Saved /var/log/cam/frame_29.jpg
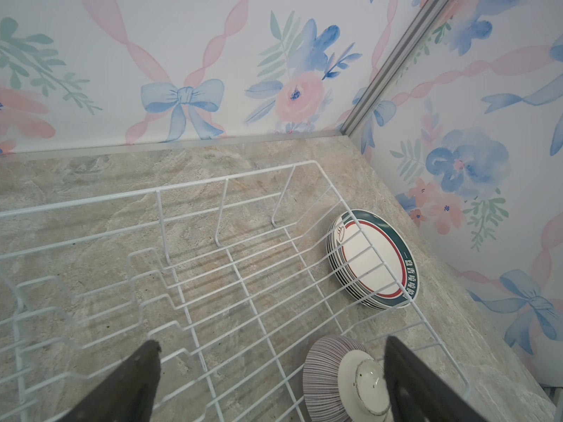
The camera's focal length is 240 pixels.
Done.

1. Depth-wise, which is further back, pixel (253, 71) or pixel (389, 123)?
pixel (389, 123)
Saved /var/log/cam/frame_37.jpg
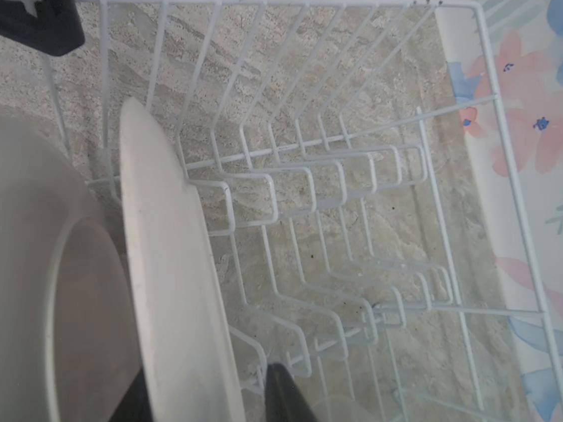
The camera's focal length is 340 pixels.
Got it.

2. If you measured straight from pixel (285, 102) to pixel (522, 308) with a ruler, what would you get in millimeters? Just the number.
386
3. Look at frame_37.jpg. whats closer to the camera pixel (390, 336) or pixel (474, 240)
pixel (390, 336)
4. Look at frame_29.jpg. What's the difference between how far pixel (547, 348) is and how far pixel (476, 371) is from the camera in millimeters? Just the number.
74
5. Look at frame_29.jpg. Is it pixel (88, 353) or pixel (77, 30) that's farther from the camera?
pixel (77, 30)
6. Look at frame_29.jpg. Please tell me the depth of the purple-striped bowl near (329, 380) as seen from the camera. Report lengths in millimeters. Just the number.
267
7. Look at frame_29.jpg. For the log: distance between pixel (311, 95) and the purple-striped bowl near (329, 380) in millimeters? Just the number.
540
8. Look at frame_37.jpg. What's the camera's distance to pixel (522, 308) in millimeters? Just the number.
481
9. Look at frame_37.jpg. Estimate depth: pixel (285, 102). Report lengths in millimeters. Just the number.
303
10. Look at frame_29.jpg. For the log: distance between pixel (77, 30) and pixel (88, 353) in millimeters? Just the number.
350
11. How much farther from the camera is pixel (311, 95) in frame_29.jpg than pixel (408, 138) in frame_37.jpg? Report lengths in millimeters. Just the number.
191
